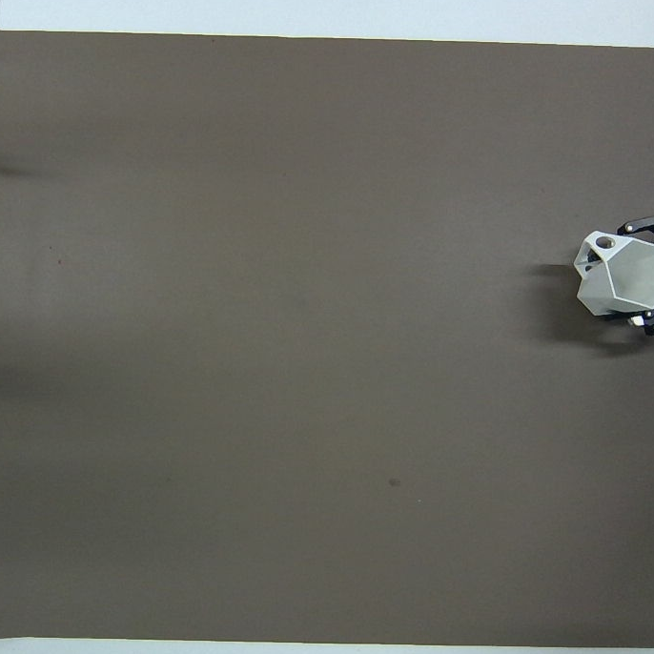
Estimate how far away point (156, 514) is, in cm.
84.0
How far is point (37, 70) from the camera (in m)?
0.88
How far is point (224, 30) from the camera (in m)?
0.89
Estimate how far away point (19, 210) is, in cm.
86.4
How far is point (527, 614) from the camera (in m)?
0.82
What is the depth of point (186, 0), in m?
0.89
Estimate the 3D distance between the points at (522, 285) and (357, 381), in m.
0.25
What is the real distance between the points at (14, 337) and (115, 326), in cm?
13.2
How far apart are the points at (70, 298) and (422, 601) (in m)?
0.60
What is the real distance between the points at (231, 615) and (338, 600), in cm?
13.8
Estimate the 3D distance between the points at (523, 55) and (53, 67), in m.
0.64
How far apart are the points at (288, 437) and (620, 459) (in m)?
0.43
